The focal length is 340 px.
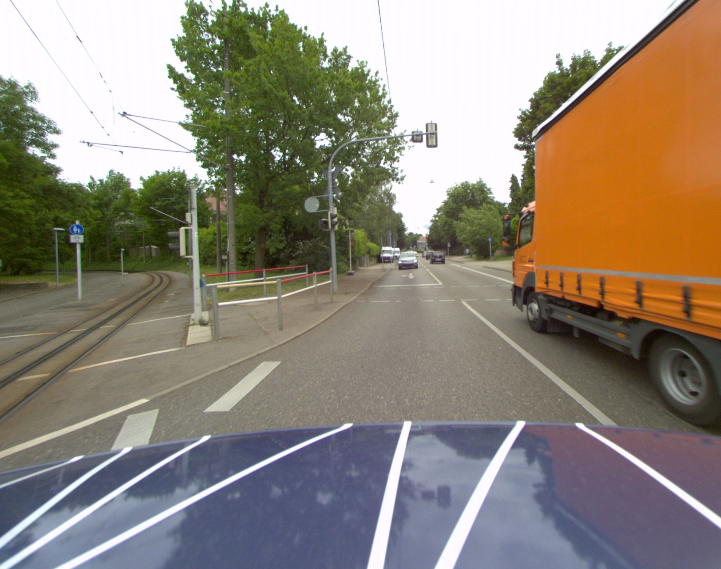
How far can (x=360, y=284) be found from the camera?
53.8 ft

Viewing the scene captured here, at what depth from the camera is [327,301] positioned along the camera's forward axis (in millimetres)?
11690

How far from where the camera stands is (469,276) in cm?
1830

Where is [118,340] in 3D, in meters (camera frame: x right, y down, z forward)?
(-5.06, 1.15, 8.19)

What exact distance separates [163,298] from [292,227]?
12.9m

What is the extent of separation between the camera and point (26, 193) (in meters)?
25.3

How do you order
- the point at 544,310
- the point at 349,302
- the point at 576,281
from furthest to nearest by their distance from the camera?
the point at 349,302, the point at 544,310, the point at 576,281

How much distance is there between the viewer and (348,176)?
1704 centimetres

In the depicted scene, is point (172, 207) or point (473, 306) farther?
point (172, 207)

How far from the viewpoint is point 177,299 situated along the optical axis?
1525cm

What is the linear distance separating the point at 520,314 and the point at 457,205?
230 ft

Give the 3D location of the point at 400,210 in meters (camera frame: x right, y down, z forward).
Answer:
(7.41, -12.67, 56.31)

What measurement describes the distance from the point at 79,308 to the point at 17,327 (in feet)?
12.8

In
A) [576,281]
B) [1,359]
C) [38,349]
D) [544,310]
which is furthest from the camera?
[38,349]

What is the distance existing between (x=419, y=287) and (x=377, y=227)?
132 ft

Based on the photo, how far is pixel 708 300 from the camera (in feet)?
6.87

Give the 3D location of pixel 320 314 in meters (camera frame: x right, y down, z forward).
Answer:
(-0.92, 0.75, 8.92)

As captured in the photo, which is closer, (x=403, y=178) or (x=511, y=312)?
(x=511, y=312)

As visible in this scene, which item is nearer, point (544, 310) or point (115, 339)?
point (544, 310)

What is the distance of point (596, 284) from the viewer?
3550 mm

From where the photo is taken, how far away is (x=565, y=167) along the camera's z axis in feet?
13.5

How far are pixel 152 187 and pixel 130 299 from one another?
1392 inches

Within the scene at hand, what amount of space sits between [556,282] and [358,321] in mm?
4511
